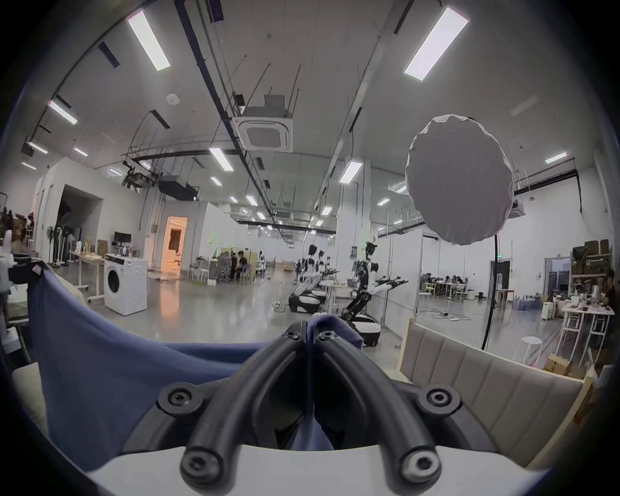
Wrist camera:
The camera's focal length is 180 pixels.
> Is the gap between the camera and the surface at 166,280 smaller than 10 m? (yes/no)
Yes.
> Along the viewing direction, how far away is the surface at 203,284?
5.35 m.
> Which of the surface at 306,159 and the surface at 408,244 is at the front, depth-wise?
The surface at 408,244.
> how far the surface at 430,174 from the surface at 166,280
6.82 m.
